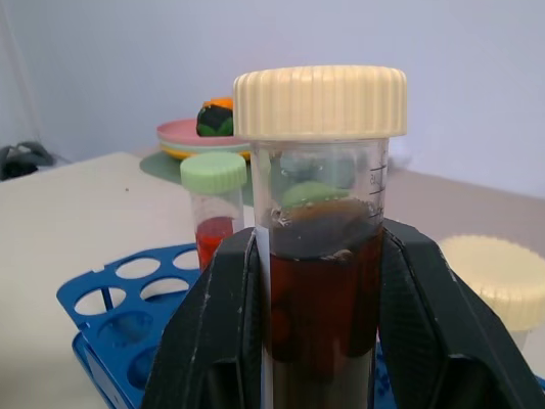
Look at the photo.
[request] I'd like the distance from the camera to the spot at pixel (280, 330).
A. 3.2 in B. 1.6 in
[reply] A. 3.2 in
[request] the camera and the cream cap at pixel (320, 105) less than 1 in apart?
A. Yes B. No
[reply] B. No
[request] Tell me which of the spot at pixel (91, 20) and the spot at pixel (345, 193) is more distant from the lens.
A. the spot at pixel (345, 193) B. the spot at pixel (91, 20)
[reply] B. the spot at pixel (91, 20)
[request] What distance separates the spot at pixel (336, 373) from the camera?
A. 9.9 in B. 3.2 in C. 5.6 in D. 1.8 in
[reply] B. 3.2 in
